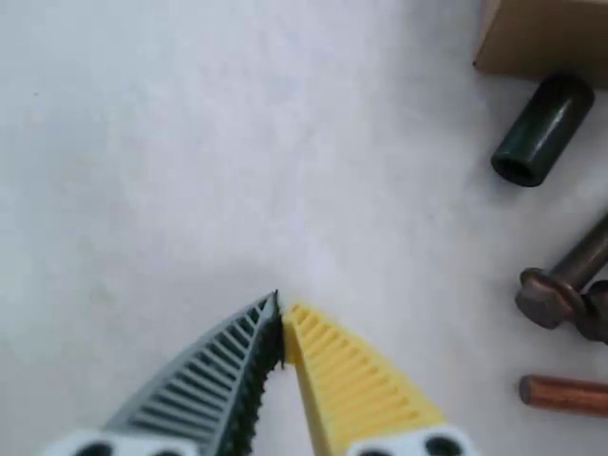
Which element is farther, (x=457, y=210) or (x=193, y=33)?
(x=193, y=33)

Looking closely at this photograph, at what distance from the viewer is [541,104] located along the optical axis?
5.87 inches

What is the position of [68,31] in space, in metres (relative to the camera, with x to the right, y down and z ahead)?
(-0.107, -0.089, 0.194)

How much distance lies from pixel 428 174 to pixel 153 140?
0.364 feet

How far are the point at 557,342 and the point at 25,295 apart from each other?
0.19 meters

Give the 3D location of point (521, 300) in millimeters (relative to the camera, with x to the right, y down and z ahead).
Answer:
(72, 24, 144)

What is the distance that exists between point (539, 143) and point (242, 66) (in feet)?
0.39

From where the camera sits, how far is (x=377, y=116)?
0.557ft

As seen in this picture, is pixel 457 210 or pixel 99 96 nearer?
pixel 457 210

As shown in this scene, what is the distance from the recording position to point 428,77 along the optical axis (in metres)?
0.17

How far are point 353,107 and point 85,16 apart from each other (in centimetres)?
13.1

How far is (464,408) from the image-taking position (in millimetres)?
141

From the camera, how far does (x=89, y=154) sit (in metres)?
0.18

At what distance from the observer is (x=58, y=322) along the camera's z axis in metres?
0.16

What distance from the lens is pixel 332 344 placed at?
0.362ft

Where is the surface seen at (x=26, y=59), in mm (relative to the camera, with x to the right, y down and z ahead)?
(-125, -76, 193)

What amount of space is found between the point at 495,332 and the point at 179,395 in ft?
0.35

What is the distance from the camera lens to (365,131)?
0.17m

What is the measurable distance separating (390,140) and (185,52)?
0.316 feet

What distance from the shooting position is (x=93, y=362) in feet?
0.51

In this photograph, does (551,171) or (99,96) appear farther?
(99,96)
